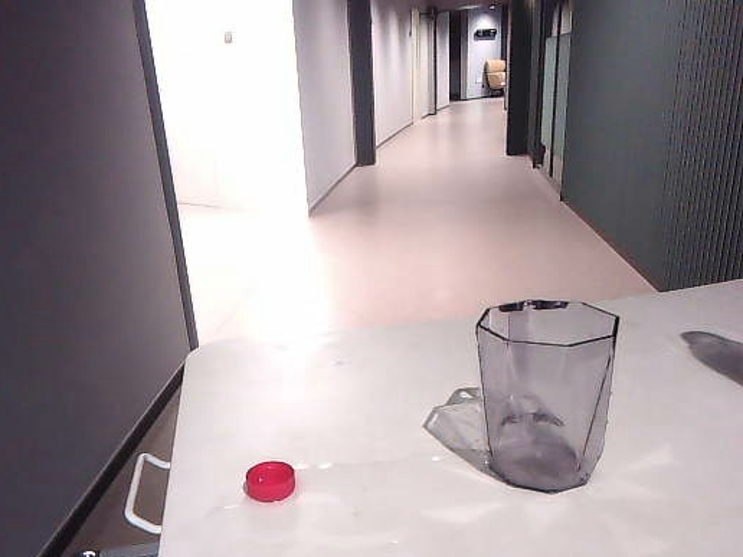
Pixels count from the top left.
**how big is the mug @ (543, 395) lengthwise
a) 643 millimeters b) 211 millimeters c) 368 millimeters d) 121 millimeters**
d)

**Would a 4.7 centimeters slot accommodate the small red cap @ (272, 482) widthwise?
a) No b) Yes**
b)

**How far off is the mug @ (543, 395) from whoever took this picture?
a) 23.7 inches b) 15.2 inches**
b)

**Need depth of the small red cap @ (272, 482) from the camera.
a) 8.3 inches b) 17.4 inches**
b)

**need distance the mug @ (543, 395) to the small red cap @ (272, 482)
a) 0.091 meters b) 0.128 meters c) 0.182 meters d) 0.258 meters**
c)

